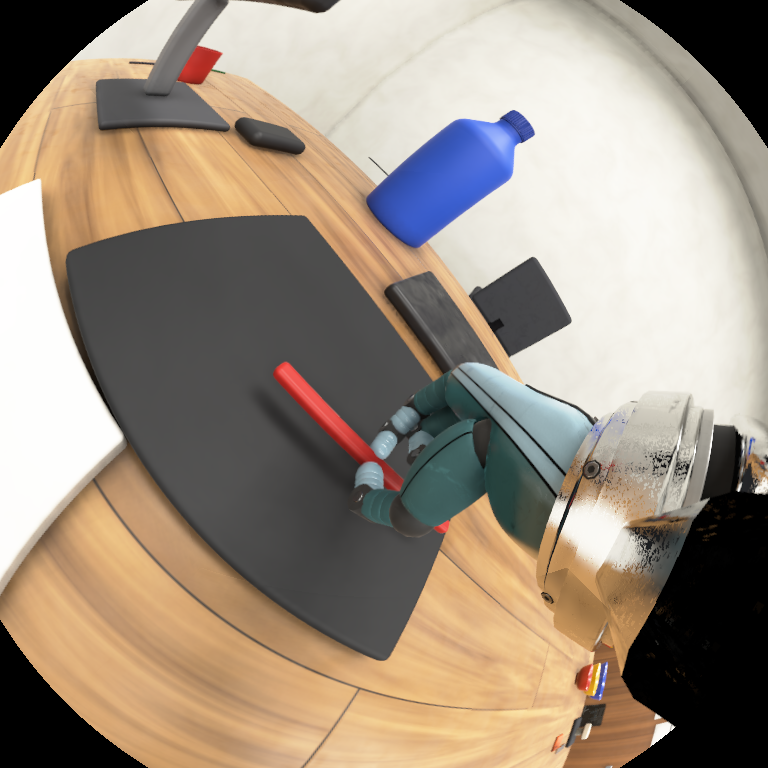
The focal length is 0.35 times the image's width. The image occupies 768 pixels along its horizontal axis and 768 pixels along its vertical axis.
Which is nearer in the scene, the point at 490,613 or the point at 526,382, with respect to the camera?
the point at 490,613

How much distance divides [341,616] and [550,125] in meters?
3.009

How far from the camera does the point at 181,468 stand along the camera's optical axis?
92mm

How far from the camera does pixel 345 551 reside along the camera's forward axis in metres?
0.130

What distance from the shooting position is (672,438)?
2.6 centimetres

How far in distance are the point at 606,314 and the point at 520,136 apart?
94.49 inches

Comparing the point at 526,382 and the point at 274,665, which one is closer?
the point at 274,665

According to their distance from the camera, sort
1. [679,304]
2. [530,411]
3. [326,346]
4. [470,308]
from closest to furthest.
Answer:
[530,411], [326,346], [470,308], [679,304]

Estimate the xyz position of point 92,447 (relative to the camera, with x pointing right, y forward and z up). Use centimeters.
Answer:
(-12.5, 6.5, -2.7)

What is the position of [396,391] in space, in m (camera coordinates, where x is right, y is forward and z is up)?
(0.010, 0.225, -0.006)

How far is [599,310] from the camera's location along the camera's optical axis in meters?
1.885

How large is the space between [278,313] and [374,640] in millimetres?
218

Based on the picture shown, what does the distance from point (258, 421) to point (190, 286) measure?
0.306 feet

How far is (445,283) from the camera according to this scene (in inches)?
21.76

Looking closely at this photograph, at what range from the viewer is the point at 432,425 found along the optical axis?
5.46 inches

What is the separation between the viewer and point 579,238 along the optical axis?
1690 millimetres

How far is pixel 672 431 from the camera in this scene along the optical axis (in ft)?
0.087

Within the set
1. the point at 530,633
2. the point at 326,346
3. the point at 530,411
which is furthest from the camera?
the point at 530,633

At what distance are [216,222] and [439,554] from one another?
1.097 ft

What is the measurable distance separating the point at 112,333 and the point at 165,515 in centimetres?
9.3

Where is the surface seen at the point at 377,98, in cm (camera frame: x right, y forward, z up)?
(-6.6, 166.2, 290.7)

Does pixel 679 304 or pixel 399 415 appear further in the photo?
pixel 679 304

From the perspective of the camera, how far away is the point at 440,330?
350 mm
